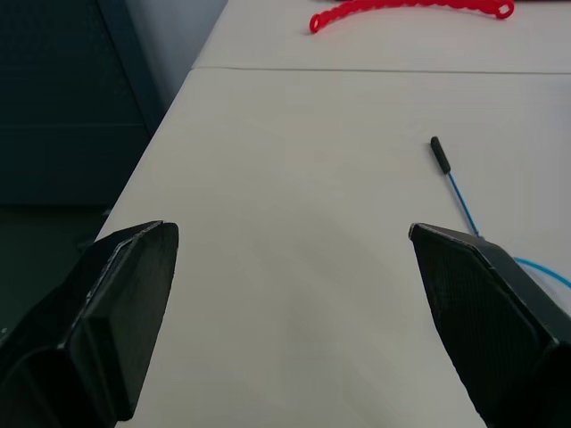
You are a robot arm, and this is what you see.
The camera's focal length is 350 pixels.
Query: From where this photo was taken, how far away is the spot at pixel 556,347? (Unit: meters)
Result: approximately 0.053 meters
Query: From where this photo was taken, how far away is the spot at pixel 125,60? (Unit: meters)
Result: approximately 0.810 meters
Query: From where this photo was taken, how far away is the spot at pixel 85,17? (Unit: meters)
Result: approximately 0.755 meters
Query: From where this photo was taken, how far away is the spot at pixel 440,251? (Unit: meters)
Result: approximately 0.084 meters
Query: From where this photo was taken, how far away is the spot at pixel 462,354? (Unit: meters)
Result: approximately 0.075 meters
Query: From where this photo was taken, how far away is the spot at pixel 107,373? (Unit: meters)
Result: approximately 0.062 meters
